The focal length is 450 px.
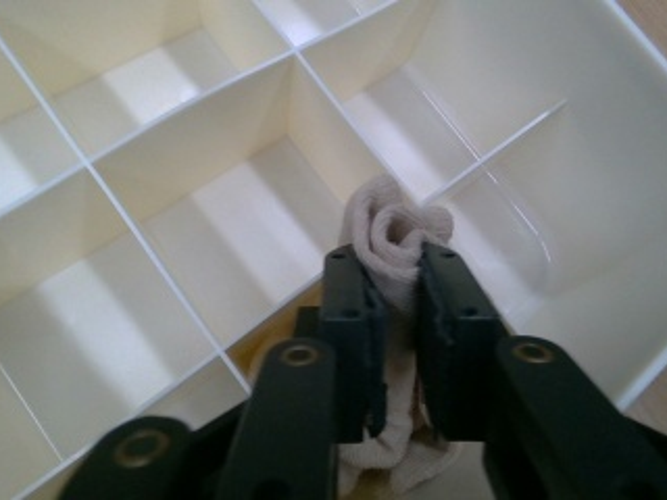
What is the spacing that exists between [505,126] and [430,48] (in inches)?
1.65

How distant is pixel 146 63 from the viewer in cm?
17.4

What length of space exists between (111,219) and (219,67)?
0.07 meters

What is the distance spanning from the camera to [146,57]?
0.17m

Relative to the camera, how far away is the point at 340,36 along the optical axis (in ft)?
0.45

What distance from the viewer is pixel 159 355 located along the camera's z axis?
0.488ft

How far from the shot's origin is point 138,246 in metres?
0.16

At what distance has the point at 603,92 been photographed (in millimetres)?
125

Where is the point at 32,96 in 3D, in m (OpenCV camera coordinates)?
(-0.103, -0.052, 0.158)

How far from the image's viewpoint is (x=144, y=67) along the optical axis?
17.3 centimetres

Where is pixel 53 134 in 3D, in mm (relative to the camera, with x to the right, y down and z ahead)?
(-98, -41, 162)

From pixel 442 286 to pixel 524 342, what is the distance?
1.7 centimetres

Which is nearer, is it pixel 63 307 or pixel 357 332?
pixel 357 332

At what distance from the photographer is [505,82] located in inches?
5.96

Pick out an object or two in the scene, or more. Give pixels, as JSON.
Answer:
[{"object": "rolled sock", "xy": [390, 230]}]

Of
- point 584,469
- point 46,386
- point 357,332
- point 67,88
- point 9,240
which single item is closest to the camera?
point 584,469

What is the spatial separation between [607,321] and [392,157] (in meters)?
0.09
